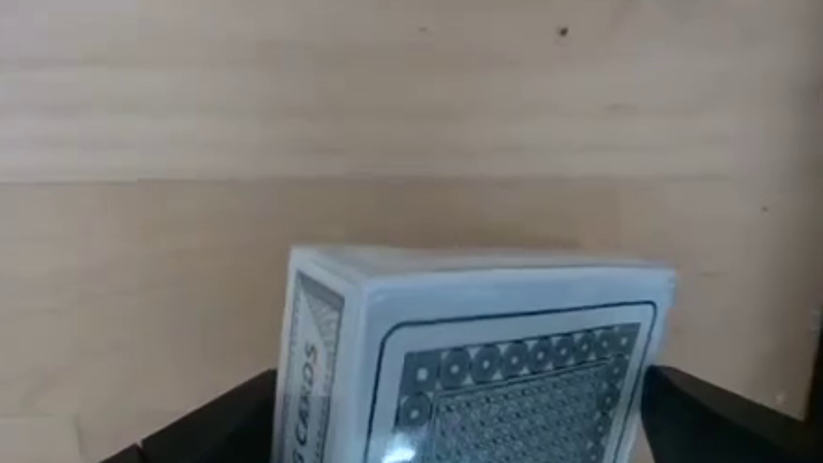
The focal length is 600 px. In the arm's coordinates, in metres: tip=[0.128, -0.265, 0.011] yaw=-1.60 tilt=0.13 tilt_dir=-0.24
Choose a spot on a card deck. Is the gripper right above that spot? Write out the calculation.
Card deck: at (471, 413)
Going straight down, the gripper lands at: (465, 390)
Gap right in the picture ≈ -0.002 m
Gap up in the picture ≈ 0.006 m (measured in the arm's xy plane; from this camera angle, the point appears below the landing spot)
Picture right, in the arm's axes = (cos(yaw), sin(yaw)) = (cos(-1.60), sin(-1.60)) = (-0.029, -1.000)
Picture up, in the arm's axes = (-sin(yaw), cos(yaw)) = (1.000, -0.029)
Move = gap right × picture right + gap up × picture up = -0.002 × (-0.029, -1.000) + 0.006 × (1.000, -0.029) = (0.006, 0.002) m
New position = tip + move = (0.128, -0.265) + (0.006, 0.002) = (0.134, -0.263) m
Length of the move = √(0.006² + 0.002²) = 0.006 m
Lined up (within 0.02 m)? 0.006 < 0.02, so yes
